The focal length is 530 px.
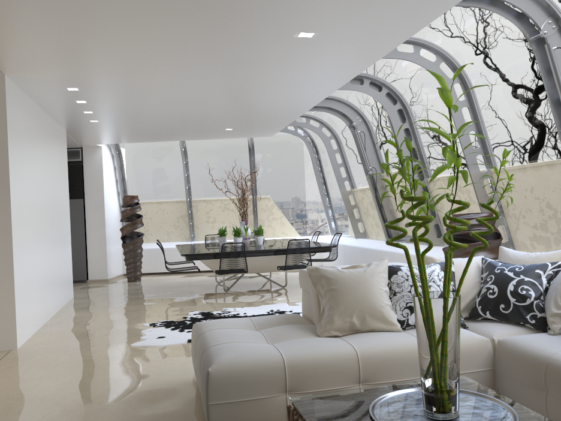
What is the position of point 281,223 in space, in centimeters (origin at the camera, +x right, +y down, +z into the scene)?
(2, 31, 1273)

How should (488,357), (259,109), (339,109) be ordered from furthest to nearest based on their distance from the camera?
(339,109), (259,109), (488,357)

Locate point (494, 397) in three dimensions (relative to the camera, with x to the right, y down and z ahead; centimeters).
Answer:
(98, 86, 242)

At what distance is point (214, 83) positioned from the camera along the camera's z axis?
6388mm

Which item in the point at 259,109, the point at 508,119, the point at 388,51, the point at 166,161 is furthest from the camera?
the point at 166,161

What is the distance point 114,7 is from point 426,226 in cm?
293

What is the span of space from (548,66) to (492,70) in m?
1.06

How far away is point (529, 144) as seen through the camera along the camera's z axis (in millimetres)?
5624

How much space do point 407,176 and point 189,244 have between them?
8.66 meters

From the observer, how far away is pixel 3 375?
4.67 m

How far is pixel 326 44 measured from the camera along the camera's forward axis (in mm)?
5063

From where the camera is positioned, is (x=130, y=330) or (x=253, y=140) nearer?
(x=130, y=330)

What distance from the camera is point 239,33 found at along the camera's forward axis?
4652mm

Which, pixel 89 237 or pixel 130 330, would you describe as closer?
pixel 130 330

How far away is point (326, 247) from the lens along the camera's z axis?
8.51 metres

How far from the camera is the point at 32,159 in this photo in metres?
6.73

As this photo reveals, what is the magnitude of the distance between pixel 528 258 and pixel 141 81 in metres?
4.50

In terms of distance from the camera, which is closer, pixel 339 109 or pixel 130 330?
pixel 130 330

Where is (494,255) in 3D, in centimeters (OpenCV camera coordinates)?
(214, 45, 529)

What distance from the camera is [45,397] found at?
4.03 m

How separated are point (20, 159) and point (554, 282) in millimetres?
5574

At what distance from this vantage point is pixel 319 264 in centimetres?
1229

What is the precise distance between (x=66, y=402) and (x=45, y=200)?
164 inches
